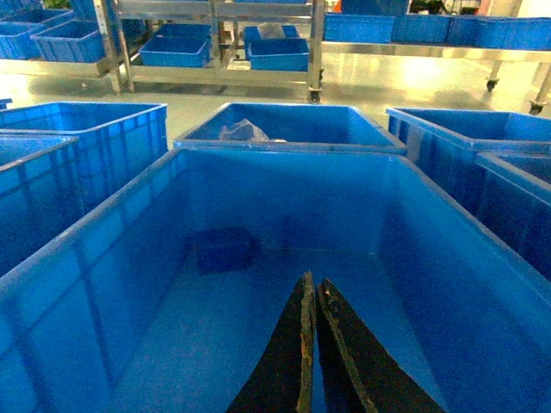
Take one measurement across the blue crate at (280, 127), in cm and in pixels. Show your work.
Actual span ≈ 34.0 cm
Opposite edges: (199, 125), (385, 130)
Span in the image = √((385 - 199)² + (130 - 125)²) = 186 px
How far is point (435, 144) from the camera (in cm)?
63.1
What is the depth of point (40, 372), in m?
0.208
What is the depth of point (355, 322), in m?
0.080
